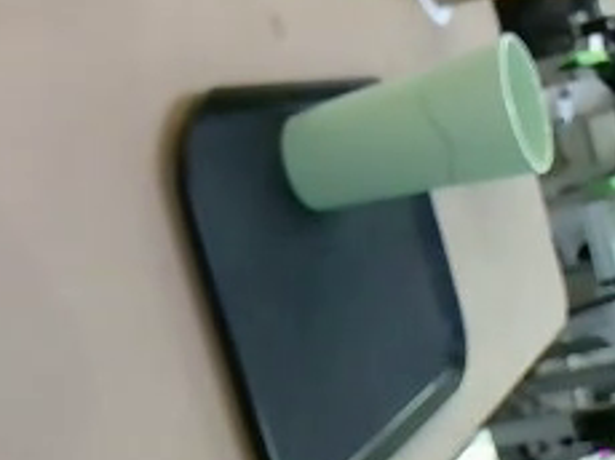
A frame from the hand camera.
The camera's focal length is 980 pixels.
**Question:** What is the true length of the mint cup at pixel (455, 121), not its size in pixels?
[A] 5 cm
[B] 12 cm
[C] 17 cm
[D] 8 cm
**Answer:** [C] 17 cm

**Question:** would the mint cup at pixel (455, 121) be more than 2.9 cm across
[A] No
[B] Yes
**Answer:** [B] Yes

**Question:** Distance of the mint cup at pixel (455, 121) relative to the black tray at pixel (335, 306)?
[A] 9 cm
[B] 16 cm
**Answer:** [B] 16 cm

